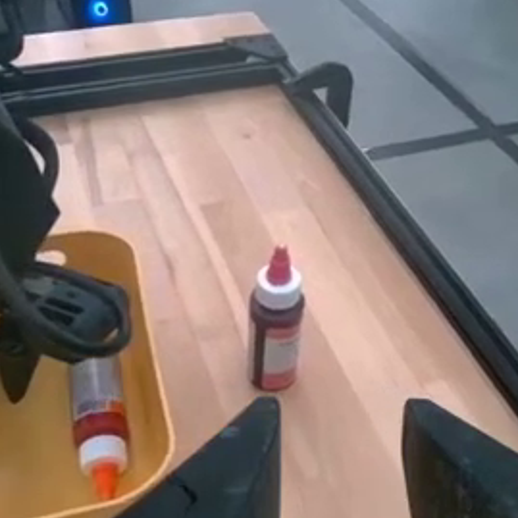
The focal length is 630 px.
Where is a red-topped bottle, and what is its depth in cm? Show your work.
Location: (274, 310)
Endpoints: (251, 318), (301, 318)
Span in pixels = 301 − 251 = 50 px
Real span ≈ 3.1 cm
Depth = focal length × real span / span in pixels = 630 × 3.1 / 50 = 39.1 cm
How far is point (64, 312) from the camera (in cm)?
31.3
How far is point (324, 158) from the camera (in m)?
0.64
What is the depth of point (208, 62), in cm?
72.5
